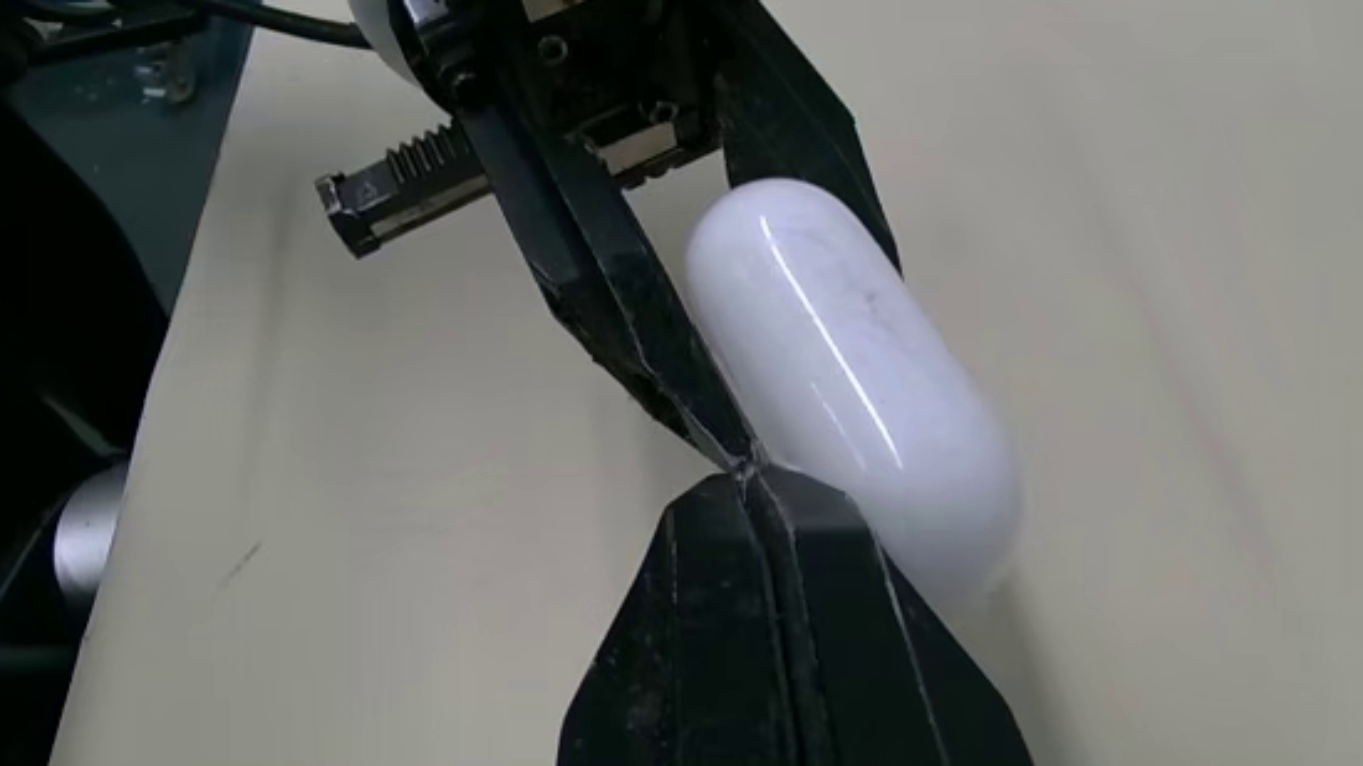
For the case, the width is 2.3 centimeters.
